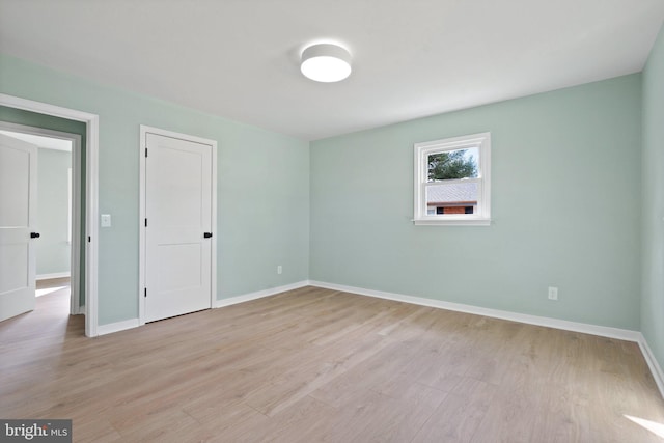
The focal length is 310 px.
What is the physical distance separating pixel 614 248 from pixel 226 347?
3.77m

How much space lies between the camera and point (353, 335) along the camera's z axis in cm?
313

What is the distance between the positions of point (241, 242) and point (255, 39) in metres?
2.75

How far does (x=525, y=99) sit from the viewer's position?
3459mm

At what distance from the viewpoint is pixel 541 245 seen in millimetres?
3377

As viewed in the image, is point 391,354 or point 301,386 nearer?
point 301,386

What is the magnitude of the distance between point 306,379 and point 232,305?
227cm

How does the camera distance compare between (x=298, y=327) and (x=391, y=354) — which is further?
(x=298, y=327)

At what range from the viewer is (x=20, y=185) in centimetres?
377

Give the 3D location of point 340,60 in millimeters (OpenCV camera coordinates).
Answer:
(70, -1279, 2494)

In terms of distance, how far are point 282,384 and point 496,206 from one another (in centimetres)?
300

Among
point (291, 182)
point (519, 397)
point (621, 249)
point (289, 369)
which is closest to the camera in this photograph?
point (519, 397)

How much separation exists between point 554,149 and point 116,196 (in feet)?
15.0

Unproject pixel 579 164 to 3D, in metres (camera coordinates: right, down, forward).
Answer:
(2.50, -0.58, 3.16)

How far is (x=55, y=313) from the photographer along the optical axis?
3834mm

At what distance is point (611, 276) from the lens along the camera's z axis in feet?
9.92

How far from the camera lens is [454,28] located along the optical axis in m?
2.24

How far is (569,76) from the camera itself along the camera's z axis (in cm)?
296

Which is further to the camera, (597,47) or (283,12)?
(597,47)

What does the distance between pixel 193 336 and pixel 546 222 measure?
3833 mm

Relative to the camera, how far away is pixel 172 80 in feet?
10.0

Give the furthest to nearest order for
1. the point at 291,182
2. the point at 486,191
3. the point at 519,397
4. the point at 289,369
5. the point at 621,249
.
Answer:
the point at 291,182 > the point at 486,191 > the point at 621,249 > the point at 289,369 > the point at 519,397

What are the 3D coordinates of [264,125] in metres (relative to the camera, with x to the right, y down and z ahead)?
(-0.98, -1.39, 4.52)
